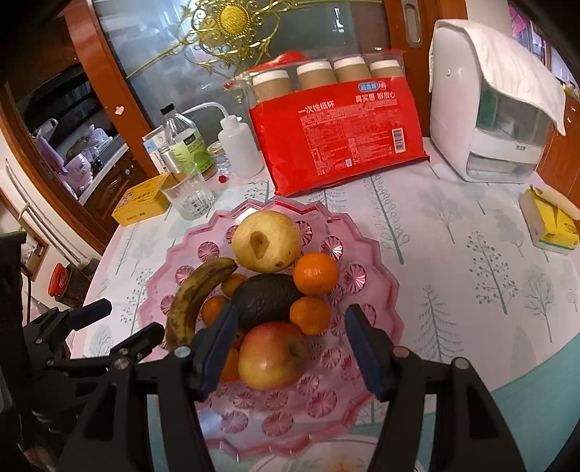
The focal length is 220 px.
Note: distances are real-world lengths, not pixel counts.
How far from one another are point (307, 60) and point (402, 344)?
0.401 metres

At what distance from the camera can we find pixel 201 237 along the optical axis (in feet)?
0.897

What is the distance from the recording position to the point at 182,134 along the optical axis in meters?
0.377

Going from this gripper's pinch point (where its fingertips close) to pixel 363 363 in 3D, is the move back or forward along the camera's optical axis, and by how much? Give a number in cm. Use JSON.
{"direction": "back", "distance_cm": 4.6}

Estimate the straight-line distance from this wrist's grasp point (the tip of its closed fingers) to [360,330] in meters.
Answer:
0.047

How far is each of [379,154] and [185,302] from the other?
345 millimetres

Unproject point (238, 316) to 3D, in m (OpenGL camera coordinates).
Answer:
(-0.053, -0.067, -0.214)

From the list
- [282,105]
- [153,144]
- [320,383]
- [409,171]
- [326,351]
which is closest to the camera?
[320,383]

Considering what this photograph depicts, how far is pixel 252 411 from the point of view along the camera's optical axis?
0.543 feet

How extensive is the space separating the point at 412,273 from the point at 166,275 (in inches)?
12.12

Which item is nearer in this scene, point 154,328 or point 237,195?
point 154,328

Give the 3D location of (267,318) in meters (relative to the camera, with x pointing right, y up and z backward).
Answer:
(-0.023, -0.067, -0.209)

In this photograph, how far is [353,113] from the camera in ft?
0.892

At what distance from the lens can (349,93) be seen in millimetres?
256

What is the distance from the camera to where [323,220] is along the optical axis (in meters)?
0.239

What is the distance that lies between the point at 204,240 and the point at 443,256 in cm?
31.5

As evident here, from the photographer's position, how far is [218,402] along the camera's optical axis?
17.3 centimetres

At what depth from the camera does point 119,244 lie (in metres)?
0.427

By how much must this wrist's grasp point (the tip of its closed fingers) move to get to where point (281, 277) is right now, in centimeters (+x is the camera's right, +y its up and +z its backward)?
(-1.0, 0.8, -9.8)

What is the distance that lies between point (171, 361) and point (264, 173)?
41.0 centimetres

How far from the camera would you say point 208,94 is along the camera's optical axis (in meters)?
0.401

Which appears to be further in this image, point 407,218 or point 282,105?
point 407,218

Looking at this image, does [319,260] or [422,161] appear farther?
[422,161]

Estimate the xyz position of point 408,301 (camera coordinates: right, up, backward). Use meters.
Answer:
(0.136, -0.060, -0.224)

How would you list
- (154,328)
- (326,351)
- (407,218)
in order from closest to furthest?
1. (154,328)
2. (326,351)
3. (407,218)

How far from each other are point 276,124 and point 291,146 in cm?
4.0

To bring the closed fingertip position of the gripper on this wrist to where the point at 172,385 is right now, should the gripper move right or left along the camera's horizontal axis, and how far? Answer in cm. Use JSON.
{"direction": "left", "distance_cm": 4.0}
